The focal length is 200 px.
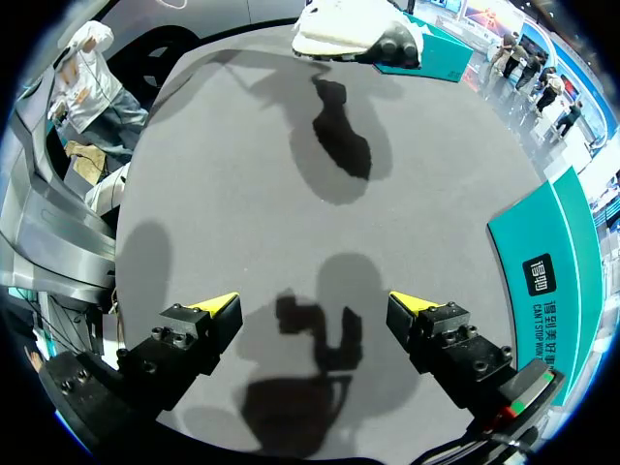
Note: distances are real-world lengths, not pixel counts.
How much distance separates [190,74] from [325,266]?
2.265 feet

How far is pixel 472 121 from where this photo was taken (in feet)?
1.10

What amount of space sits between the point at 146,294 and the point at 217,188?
0.628ft

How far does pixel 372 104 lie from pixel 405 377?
439 mm

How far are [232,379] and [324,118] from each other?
40.1cm

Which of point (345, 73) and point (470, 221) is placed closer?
point (470, 221)

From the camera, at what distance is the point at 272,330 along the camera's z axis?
200mm

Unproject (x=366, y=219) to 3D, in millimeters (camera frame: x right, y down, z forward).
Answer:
(64, -5, 247)

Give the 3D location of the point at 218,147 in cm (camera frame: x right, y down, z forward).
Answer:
(-15.7, -12.4, 29.5)

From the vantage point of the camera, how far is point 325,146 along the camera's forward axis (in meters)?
0.29

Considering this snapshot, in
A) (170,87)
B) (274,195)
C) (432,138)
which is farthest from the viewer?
(170,87)

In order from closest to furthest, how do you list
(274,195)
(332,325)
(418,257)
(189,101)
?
1. (332,325)
2. (418,257)
3. (274,195)
4. (189,101)

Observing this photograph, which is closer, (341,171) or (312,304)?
(312,304)

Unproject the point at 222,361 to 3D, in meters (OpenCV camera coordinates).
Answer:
(-0.108, 0.163, 0.183)

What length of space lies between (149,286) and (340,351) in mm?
268

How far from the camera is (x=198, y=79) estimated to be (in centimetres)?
40.4

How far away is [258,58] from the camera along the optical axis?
0.43 meters

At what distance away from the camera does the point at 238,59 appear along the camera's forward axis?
17.17 inches

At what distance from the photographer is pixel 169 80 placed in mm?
433

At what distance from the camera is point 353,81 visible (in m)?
0.36

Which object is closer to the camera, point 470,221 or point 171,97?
point 470,221

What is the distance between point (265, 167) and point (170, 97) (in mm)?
440

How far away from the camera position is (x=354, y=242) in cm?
23.7
